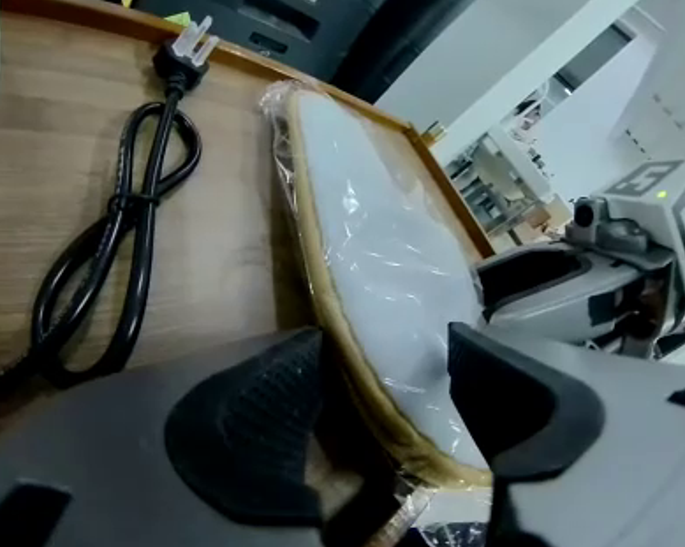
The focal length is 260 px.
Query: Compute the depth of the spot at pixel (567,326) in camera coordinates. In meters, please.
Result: 0.108 metres
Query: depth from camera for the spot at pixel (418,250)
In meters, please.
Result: 0.131 metres
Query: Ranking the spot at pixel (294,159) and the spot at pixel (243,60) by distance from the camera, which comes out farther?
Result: The spot at pixel (243,60)
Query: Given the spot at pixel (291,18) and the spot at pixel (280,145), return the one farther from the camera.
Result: The spot at pixel (291,18)
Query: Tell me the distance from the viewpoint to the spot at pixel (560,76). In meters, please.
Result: 3.253 metres
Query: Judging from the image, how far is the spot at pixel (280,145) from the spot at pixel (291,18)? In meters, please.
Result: 0.620 metres
